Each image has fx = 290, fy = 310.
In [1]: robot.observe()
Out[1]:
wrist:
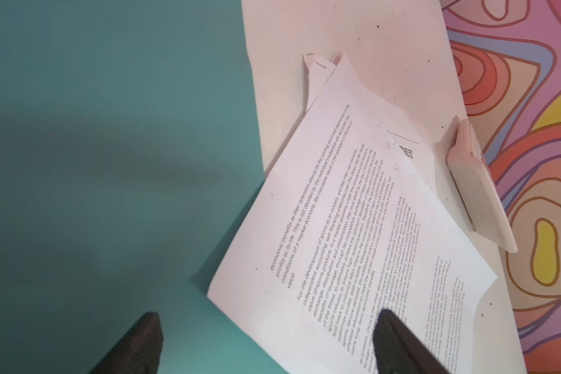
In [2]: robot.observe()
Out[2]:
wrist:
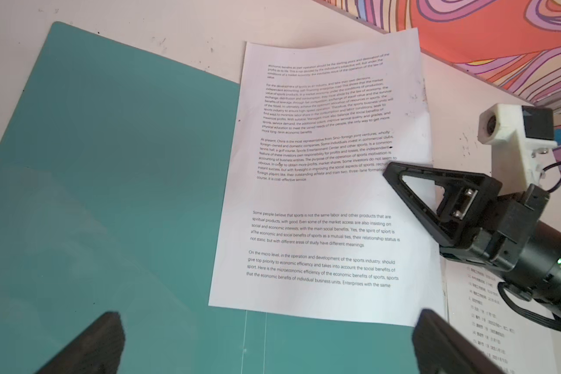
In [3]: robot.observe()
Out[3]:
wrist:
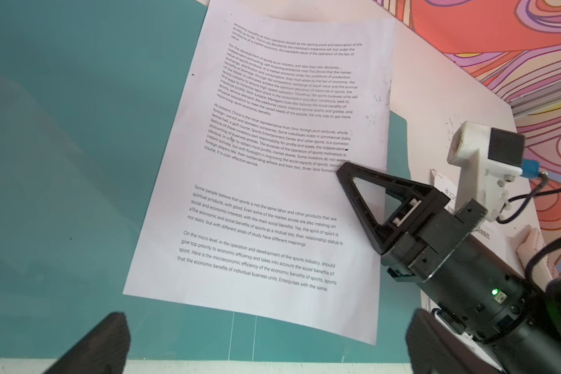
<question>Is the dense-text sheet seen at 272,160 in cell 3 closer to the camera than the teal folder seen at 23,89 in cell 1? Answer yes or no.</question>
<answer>No.</answer>
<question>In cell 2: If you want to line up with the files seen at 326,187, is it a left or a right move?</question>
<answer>right</answer>
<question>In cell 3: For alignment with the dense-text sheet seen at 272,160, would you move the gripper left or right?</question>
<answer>right</answer>
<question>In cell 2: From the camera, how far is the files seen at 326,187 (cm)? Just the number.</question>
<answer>31.3</answer>
